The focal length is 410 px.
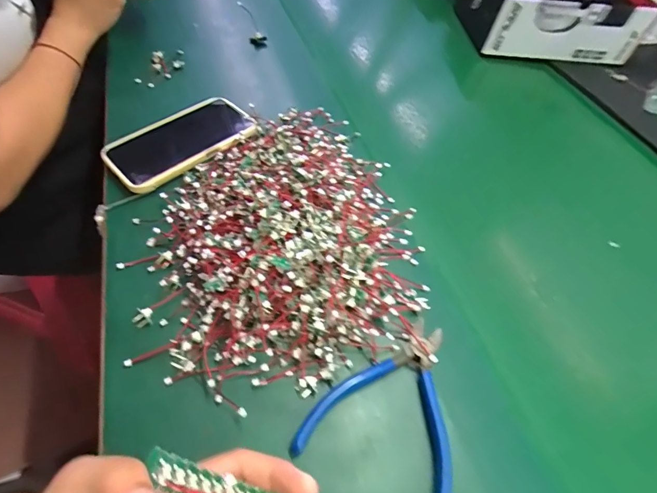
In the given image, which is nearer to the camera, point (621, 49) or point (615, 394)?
point (621, 49)

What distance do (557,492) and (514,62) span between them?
0.755 metres

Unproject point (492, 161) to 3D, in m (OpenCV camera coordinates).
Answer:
(0.307, -0.167, 0.842)

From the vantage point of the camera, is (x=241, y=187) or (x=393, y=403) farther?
(x=241, y=187)

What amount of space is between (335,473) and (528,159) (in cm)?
70.2

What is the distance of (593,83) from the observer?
0.728 metres

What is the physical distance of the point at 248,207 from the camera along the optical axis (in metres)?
0.362

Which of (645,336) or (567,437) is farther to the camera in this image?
(567,437)

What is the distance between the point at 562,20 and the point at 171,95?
26.71 inches

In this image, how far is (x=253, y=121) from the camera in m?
0.487

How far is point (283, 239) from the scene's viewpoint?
34.2cm

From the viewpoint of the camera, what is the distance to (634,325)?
0.786 meters

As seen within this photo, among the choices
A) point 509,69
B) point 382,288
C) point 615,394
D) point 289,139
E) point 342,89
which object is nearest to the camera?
point 382,288

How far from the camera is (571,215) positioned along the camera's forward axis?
82.2cm

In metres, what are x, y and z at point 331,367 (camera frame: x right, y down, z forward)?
(-0.001, 0.092, 0.333)

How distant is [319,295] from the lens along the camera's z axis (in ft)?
1.088

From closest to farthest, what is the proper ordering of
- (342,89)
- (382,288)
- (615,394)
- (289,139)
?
(382,288)
(289,139)
(615,394)
(342,89)

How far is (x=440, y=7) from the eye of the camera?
0.955 meters

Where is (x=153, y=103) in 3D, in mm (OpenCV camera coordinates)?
(-348, -283, 754)

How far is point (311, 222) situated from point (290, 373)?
12.0 cm

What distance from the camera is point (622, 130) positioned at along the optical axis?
733 millimetres

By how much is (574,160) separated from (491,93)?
191 millimetres

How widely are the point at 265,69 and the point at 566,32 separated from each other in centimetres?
70.7
